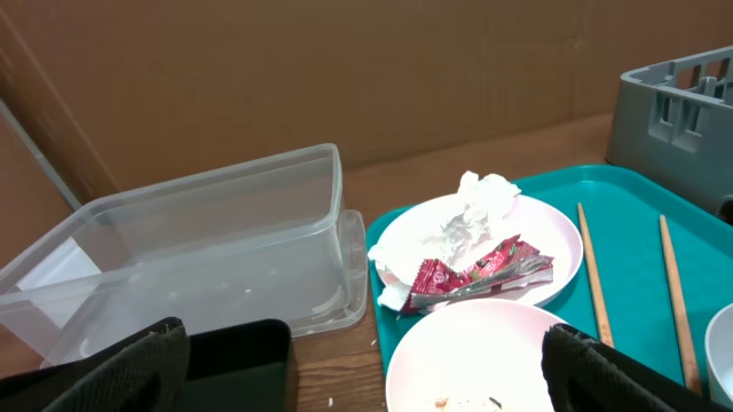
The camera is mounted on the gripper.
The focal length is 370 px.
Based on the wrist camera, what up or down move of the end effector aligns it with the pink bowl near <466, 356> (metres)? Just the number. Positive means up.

-0.132

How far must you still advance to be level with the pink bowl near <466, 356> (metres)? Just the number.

0.112

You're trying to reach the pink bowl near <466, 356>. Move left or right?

right

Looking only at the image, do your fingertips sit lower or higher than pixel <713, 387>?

higher

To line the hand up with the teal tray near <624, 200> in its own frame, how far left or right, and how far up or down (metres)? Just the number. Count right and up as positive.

0.268, -0.091

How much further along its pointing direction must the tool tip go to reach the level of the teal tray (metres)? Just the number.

0.277

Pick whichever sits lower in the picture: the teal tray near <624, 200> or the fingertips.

the fingertips

